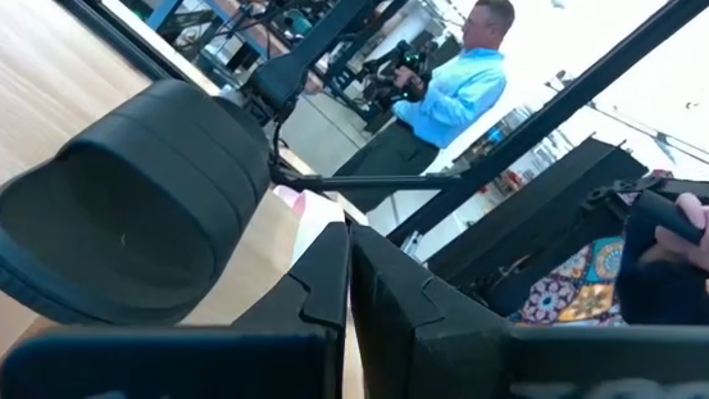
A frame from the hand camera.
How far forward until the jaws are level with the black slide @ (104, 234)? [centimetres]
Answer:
5.9 centimetres ahead.
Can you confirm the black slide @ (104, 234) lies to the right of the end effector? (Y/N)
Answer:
N
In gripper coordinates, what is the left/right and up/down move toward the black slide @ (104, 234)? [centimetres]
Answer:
It's 10.0 centimetres left and 2.9 centimetres down in the gripper's frame.
